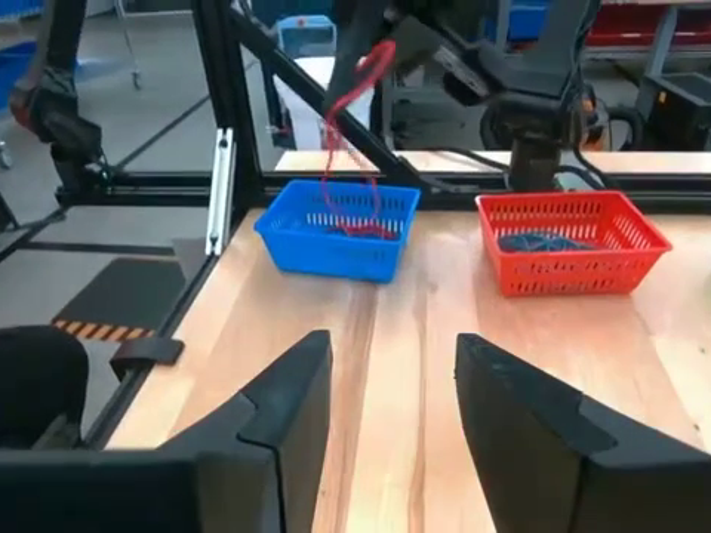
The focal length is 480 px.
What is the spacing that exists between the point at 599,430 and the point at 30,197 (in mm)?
3038

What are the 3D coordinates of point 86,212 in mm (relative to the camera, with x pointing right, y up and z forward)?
(-1366, 275, 2407)

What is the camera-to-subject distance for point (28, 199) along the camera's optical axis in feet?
8.18

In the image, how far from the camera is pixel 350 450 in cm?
33.4

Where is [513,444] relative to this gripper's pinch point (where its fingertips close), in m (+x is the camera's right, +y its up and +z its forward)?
(0.016, -0.010, -0.033)

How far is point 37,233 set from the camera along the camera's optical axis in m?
2.22

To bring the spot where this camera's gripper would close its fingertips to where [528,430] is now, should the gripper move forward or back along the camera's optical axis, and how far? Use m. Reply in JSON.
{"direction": "back", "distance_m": 0.037}

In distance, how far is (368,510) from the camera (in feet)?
0.98

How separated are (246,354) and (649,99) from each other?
234.2 centimetres

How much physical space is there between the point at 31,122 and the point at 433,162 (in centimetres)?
52.4

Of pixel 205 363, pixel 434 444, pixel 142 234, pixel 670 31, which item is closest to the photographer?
pixel 434 444

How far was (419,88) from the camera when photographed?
308.8cm

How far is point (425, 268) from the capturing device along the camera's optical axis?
19.85 inches

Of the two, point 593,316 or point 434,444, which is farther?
point 593,316

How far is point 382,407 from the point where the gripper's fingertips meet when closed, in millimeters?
269

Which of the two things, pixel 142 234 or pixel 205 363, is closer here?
pixel 205 363

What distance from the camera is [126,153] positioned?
286.4 cm

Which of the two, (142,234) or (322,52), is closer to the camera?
(142,234)

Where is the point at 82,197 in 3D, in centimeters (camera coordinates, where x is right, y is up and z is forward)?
(-37.9, 9.6, 65.7)

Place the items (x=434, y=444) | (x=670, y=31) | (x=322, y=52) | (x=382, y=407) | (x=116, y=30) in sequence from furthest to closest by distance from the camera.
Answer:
(x=116, y=30) → (x=670, y=31) → (x=322, y=52) → (x=382, y=407) → (x=434, y=444)

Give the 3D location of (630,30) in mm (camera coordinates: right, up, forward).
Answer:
(1874, 1613, 3274)

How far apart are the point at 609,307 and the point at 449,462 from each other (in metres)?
0.23

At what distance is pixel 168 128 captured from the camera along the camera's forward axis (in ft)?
10.50

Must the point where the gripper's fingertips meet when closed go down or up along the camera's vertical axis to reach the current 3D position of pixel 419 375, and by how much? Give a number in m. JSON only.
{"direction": "down", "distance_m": 0.069}

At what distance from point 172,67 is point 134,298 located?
136.20 inches

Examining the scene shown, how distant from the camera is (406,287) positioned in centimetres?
48.0

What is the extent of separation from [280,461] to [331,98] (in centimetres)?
28.8
